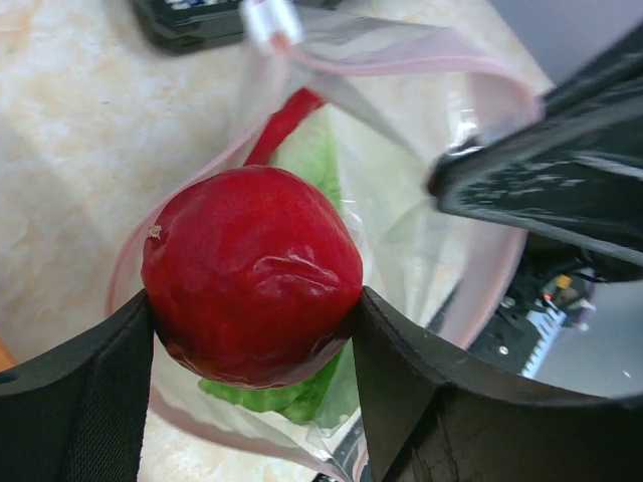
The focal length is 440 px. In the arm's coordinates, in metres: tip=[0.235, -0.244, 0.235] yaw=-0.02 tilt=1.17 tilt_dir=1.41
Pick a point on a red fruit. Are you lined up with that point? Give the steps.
Red fruit: pixel (252, 268)
Spot straight below the gripper: (258, 297)
Error right in the image ≈ -0.014 m
Error up in the image ≈ 0.002 m
Image right, in the arm's axes = (cos(yaw), sin(yaw)) = (cos(-0.02), sin(-0.02)) = (1.000, -0.020)
Image up, in the arm's axes = (-sin(yaw), cos(yaw)) = (0.020, 1.000)
Move = error right * image right + error up * image up = -0.014 * (1.000, -0.020) + 0.002 * (0.020, 1.000) = (-0.014, 0.002) m
Goal = tip + move = (0.235, -0.244) + (-0.014, 0.002) = (0.221, -0.242) m
Distance to move = sqrt((-0.014)^2 + 0.002^2) = 0.014 m
Lined up (within 0.02 m)? 0.014 < 0.02, so yes
